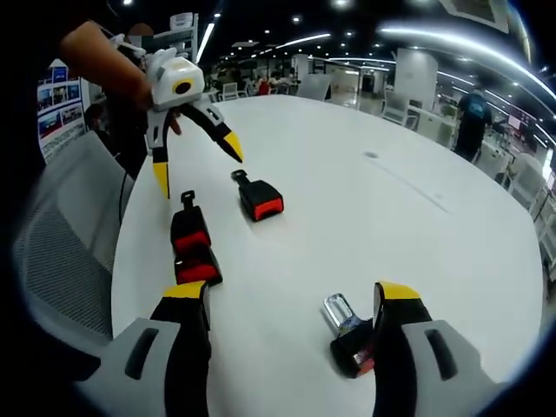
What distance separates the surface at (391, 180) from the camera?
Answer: About 351 millimetres.
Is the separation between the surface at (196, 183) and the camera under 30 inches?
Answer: Yes.
